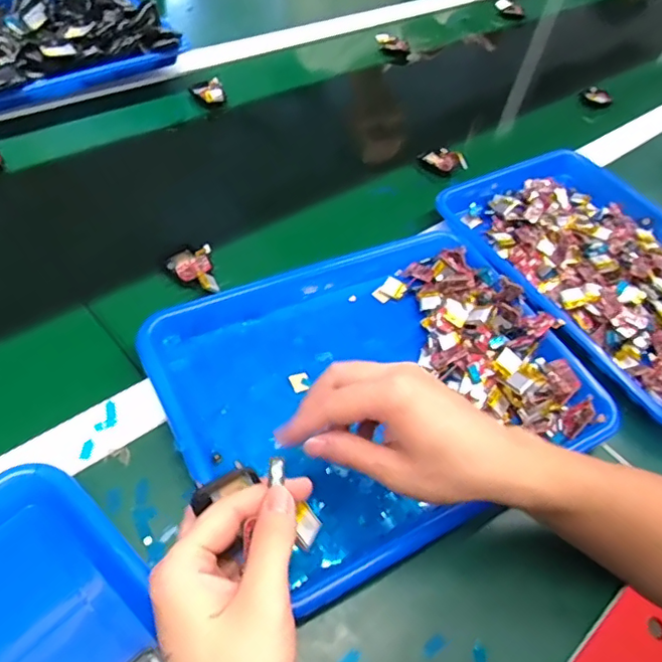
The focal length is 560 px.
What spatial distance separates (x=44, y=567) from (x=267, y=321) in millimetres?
239

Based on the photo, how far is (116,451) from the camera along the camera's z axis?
1.307 feet

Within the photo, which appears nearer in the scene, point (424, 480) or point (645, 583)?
point (424, 480)

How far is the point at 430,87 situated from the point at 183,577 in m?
1.495

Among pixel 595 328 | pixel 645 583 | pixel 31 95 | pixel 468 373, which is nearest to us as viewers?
pixel 645 583

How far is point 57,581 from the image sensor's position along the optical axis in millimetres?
344

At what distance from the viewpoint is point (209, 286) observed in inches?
19.70

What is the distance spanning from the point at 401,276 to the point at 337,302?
7.2 centimetres

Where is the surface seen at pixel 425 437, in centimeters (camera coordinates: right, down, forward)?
(5.3, 6.0, 31.4)

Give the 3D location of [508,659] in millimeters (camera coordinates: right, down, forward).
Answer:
(114, 210, 358)

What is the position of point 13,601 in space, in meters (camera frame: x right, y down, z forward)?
(-0.191, 0.163, 0.337)

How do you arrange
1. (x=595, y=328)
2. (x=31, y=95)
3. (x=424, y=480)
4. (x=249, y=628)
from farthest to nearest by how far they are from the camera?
(x=31, y=95), (x=595, y=328), (x=424, y=480), (x=249, y=628)

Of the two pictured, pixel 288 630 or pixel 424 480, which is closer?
pixel 288 630

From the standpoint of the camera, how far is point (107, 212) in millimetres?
654

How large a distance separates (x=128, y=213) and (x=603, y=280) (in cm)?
53.3

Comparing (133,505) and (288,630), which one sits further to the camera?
(133,505)

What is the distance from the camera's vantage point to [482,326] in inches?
19.10

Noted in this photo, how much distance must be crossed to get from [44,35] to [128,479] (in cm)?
55.4

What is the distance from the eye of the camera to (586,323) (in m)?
0.537

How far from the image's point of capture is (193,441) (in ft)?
1.301

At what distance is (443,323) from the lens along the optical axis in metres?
0.488

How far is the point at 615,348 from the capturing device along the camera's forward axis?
521mm

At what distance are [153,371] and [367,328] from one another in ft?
0.628
